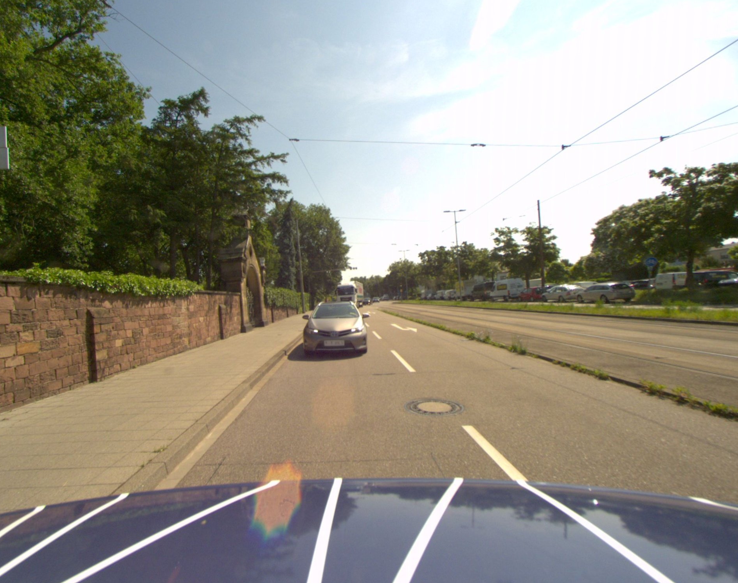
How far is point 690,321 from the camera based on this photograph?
41.2 feet

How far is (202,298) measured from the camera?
1205 cm

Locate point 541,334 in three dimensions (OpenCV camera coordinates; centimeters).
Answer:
(597, 152, 1309)

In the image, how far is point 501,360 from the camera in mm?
9054

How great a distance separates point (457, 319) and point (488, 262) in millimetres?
35066

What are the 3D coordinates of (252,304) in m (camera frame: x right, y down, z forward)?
(-6.94, 0.73, 20.22)

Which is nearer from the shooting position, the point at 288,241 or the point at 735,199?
the point at 735,199

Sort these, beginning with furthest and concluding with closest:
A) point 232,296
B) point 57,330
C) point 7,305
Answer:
point 232,296
point 57,330
point 7,305

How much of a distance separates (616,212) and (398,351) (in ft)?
206

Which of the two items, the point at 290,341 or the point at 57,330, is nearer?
the point at 57,330

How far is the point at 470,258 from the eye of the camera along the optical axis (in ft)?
206

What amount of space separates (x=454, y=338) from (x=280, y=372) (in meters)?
7.43

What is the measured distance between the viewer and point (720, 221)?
22696 mm

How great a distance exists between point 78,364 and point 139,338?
2.26m

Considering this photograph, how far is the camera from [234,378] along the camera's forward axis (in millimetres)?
7009

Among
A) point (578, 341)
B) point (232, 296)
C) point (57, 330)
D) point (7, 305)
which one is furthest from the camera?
point (232, 296)

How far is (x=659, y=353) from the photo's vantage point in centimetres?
865

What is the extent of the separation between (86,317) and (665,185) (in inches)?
1363

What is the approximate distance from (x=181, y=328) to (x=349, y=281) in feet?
129

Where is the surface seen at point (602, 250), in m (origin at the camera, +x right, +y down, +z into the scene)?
(35.82, -6.20, 59.05)

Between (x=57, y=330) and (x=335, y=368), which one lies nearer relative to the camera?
(x=57, y=330)

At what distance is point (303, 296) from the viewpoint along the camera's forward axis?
128ft

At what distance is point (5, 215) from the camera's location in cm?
869
